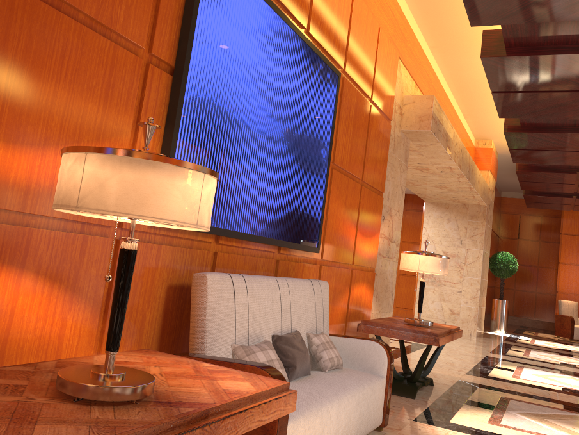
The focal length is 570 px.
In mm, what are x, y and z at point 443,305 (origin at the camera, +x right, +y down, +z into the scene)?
(3264, 1856, 12201)

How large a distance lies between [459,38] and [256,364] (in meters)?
6.15

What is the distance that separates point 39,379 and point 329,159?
308 centimetres

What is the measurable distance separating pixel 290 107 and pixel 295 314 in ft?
4.41

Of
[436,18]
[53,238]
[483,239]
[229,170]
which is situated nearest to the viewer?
[53,238]

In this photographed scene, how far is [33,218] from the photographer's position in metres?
2.07

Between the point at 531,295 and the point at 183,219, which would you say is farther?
the point at 531,295

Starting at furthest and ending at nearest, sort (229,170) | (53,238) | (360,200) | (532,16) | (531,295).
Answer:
1. (531,295)
2. (360,200)
3. (532,16)
4. (229,170)
5. (53,238)

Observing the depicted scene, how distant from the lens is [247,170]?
331 centimetres

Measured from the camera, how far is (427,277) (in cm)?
1241

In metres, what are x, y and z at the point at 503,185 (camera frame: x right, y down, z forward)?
(6.59, -0.99, 17.44)

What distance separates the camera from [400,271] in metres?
14.0

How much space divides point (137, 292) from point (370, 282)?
11.9 feet

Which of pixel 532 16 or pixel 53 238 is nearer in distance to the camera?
pixel 53 238

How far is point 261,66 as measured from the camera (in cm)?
334

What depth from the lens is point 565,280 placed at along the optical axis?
1551 centimetres

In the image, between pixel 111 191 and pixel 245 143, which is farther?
pixel 245 143

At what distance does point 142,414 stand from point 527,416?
14.4 feet

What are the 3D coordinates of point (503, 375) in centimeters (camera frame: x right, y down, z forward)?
(263, 194, 710)

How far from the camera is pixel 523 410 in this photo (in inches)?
205

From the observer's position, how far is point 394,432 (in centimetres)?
391

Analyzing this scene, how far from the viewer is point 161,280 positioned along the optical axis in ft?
9.04

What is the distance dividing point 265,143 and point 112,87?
4.24 feet
